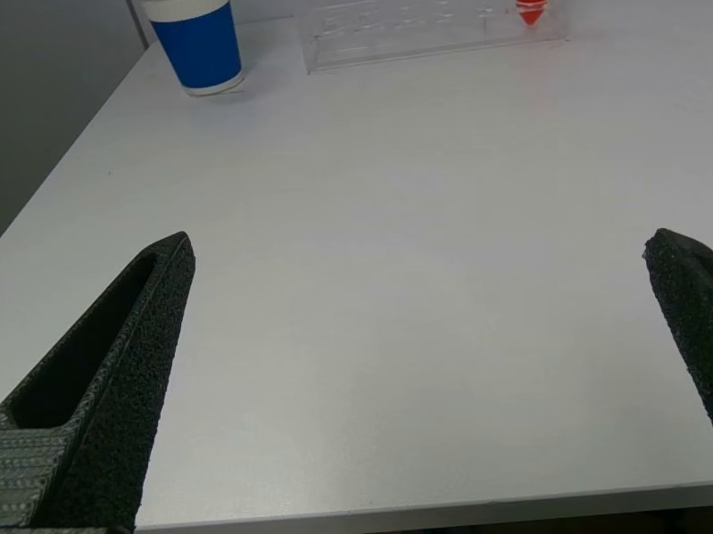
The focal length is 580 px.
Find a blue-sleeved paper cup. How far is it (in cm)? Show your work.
Pixel: (190, 13)
Edges: (159, 40), (234, 25)
Apparent span = sqrt((234 - 159)^2 + (40 - 25)^2) = 76 px
True span ≈ 6.6 cm
Depth = focal length * true span / apparent span = 580 * 6.6 / 76 = 50.4 cm
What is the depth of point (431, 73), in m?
0.504
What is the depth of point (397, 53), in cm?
54.1
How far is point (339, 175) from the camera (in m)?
0.400
